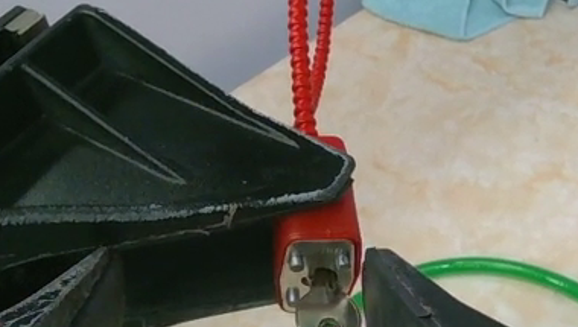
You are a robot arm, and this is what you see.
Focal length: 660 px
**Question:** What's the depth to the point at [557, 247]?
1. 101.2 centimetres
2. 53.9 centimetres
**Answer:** 2. 53.9 centimetres

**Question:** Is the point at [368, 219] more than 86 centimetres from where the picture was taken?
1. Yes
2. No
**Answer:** 2. No

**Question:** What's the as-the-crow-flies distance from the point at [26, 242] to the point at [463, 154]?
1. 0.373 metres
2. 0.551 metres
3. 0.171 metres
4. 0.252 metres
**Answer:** 2. 0.551 metres

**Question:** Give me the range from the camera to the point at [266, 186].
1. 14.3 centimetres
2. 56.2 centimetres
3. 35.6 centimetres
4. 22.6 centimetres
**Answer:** 1. 14.3 centimetres

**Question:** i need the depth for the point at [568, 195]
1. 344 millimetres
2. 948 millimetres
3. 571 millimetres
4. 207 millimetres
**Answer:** 3. 571 millimetres

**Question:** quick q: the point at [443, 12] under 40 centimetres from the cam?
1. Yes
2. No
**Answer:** 2. No

